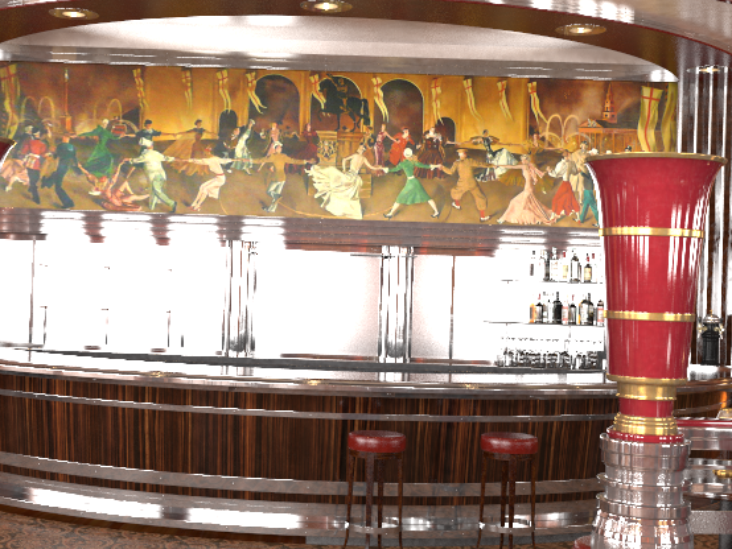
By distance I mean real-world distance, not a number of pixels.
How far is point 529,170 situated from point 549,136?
0.35 meters

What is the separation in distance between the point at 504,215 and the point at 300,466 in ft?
12.6

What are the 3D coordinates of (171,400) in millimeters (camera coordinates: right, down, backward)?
(-1269, 821, -7578)

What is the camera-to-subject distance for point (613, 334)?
3.25m

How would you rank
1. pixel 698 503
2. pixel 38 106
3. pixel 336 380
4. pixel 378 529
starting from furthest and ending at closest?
1. pixel 38 106
2. pixel 698 503
3. pixel 336 380
4. pixel 378 529

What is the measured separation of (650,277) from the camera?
3.18 meters

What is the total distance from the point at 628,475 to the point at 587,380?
16.2ft

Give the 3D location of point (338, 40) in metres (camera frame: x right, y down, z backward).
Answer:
(-0.24, -2.08, -10.37)

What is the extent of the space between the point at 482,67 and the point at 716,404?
11.5ft

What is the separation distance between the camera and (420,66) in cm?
1043

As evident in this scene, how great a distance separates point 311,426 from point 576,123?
14.5 feet

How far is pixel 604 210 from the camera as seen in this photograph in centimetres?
326

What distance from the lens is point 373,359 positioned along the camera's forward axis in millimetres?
10519

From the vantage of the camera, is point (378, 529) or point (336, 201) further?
point (336, 201)

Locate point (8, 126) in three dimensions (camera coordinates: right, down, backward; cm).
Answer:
(-322, -134, -1037)

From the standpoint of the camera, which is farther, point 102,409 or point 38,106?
point 38,106

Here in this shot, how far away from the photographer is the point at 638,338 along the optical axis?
3198 mm

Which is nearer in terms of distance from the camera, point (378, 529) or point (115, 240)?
point (378, 529)

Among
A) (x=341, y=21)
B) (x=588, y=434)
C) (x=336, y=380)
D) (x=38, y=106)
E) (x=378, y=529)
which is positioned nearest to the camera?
(x=378, y=529)

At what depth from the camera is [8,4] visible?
27.1 feet

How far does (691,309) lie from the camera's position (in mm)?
3231

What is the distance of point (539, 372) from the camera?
33.7 ft

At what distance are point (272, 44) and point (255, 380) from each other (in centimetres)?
412
